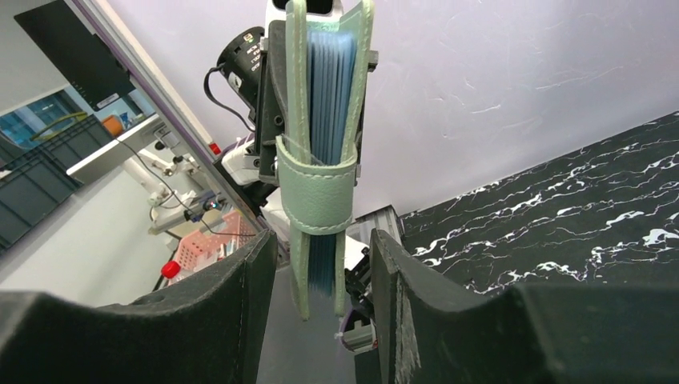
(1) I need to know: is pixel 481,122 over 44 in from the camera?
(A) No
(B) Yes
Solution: (A) No
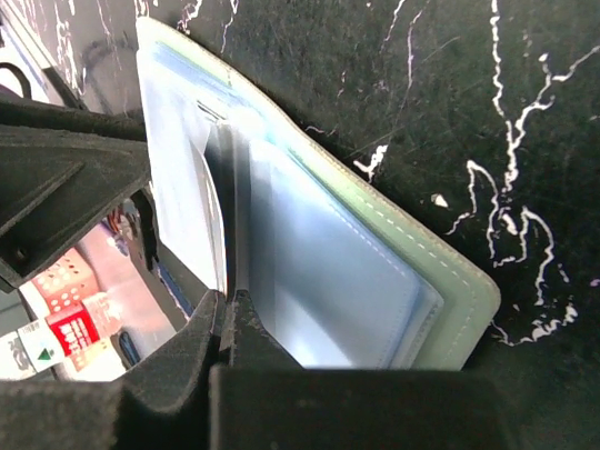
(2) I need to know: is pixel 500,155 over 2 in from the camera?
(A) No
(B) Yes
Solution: (B) Yes
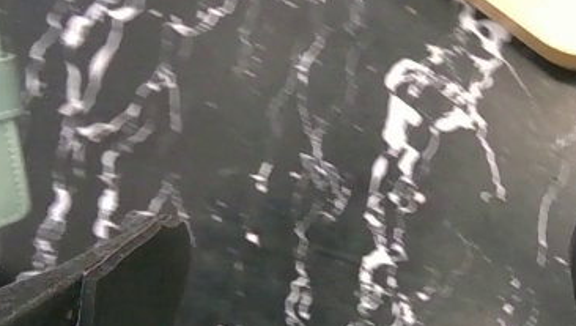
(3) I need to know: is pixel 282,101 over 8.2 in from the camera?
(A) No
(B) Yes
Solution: (B) Yes
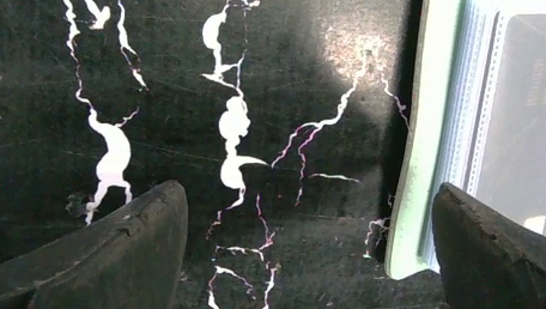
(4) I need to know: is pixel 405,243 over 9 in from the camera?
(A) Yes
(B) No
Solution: (B) No
